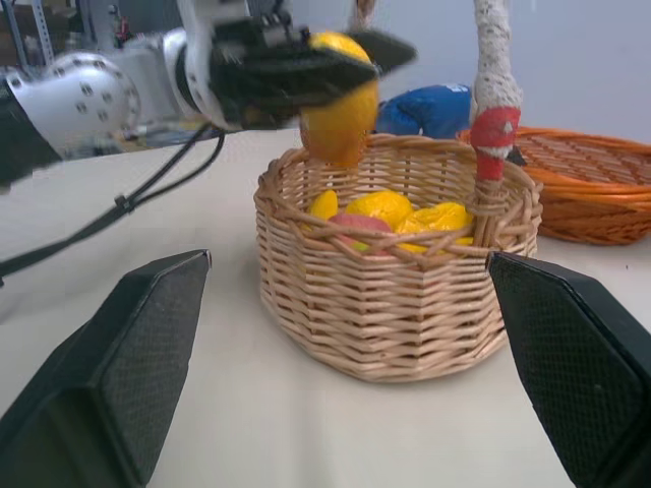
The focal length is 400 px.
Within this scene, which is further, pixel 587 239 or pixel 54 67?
pixel 587 239

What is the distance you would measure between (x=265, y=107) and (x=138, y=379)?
18.6 cm

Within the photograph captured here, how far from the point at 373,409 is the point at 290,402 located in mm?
47

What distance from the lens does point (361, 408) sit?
0.735 ft

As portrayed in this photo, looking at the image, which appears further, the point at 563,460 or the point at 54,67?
the point at 54,67

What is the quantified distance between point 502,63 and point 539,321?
0.488ft

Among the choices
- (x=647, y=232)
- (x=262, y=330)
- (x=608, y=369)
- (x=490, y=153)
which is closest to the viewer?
(x=608, y=369)

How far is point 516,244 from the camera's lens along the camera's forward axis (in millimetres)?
217

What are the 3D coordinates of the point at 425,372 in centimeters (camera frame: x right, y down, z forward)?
(6.1, 7.5, 23.0)

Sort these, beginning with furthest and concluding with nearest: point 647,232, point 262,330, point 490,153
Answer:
point 647,232, point 262,330, point 490,153

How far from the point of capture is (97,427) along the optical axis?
0.056m

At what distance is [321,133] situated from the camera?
24.1cm

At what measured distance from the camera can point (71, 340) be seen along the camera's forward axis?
6.1 centimetres

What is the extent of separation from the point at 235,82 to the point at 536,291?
195 millimetres

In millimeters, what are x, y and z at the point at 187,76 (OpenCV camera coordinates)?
(-84, -105, 255)

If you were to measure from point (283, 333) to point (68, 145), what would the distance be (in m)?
0.193

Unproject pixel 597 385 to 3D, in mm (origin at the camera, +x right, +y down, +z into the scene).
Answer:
(44, 23, 62)

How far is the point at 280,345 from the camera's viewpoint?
0.270 m

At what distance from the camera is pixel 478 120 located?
0.628ft

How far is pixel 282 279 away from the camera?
25.4cm

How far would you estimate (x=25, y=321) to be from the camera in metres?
0.289

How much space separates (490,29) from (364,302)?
142mm

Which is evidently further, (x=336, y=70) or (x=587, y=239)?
(x=587, y=239)
